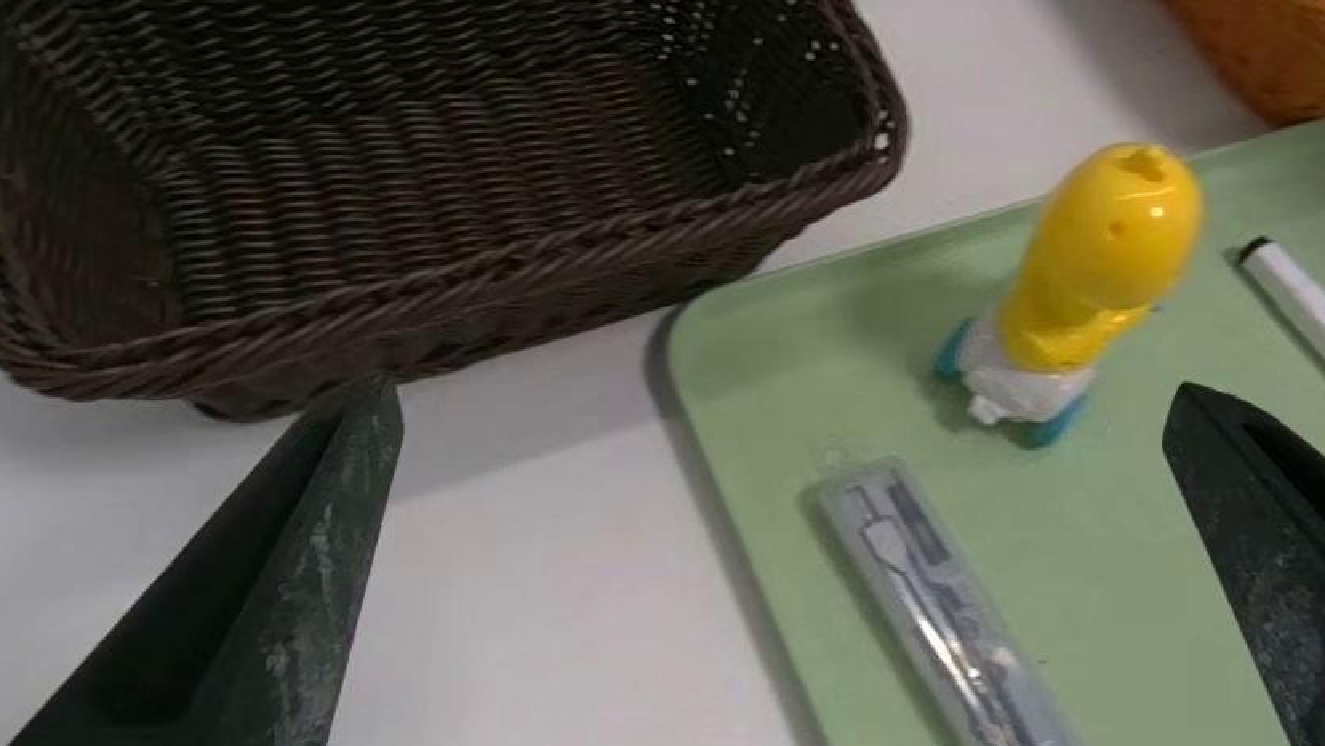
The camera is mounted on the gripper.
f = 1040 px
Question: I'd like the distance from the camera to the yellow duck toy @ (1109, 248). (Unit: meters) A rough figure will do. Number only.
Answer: 0.32

